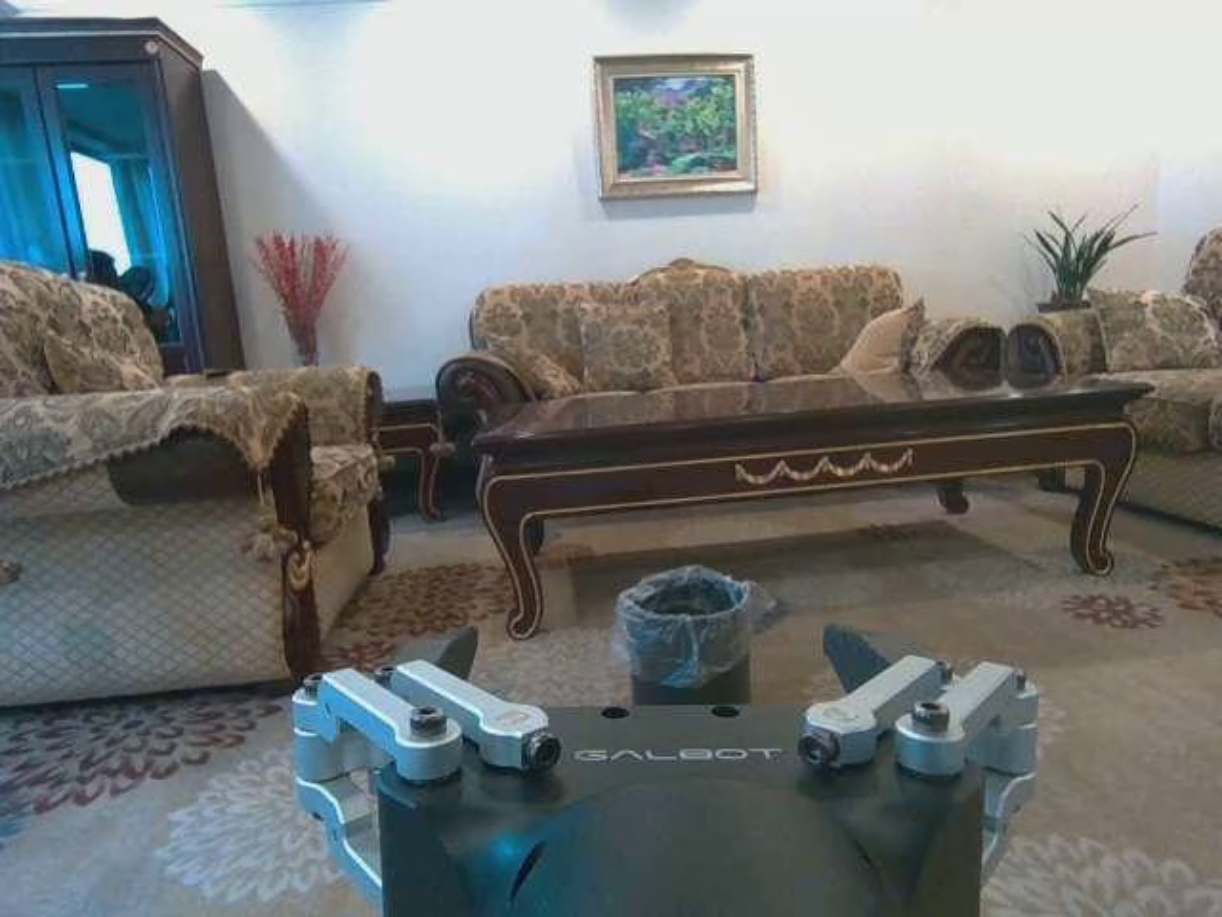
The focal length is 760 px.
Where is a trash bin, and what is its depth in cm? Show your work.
Location: (686, 627)
Opposite edges: (615, 635), (751, 635)
Span in pixels = 751 - 615 = 136 px
Actual span: about 23.2 cm
Distance = focal length * actual span / span in pixels = 760 * 23.2 / 136 = 129.6 cm
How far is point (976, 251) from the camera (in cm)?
393.0
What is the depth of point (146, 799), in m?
1.275
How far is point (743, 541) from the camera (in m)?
2.535
